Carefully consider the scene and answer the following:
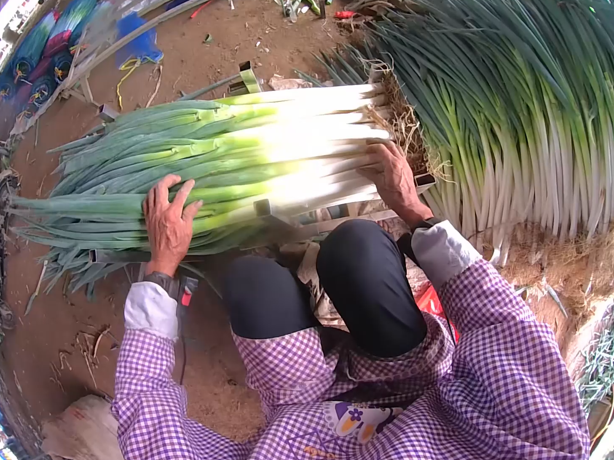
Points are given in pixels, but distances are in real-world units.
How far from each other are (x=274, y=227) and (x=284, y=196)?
16.2cm

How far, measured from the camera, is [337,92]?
49.3 centimetres

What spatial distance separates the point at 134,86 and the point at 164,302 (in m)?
1.249

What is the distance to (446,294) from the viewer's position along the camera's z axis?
33.9 cm

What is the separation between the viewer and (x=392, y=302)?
30.7 centimetres

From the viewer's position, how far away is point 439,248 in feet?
1.113

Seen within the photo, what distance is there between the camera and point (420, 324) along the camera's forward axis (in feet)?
1.112

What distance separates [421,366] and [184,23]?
1.728m

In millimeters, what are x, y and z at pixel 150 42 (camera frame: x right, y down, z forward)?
(-795, -949, 871)

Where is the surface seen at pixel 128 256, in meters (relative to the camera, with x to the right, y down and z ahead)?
(-0.401, 0.062, 0.482)

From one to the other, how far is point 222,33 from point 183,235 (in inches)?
45.25

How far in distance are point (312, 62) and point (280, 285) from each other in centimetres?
91.8

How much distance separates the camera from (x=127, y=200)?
382mm

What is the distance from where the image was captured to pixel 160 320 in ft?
1.043

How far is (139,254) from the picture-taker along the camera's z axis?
0.491 metres

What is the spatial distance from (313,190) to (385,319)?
0.841ft

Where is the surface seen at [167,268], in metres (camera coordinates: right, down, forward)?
(-0.224, 0.063, 0.372)

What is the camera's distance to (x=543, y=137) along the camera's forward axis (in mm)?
431
